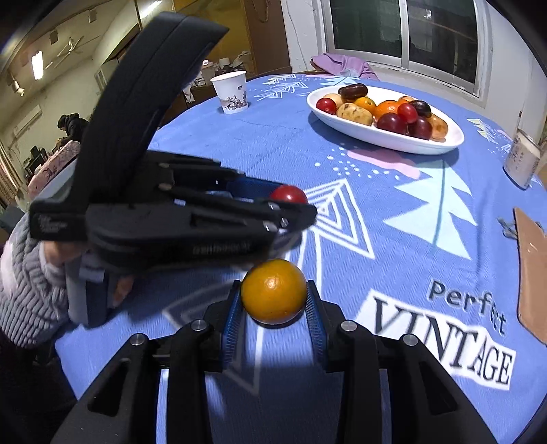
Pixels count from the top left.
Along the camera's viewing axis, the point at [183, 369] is 5 centimetres out.
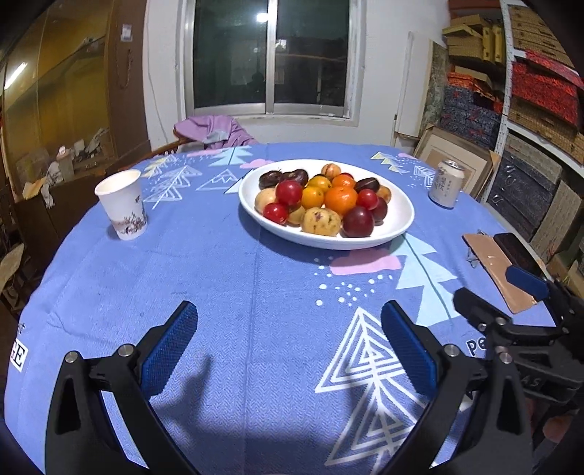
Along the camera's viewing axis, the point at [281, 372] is 15 centimetres out.
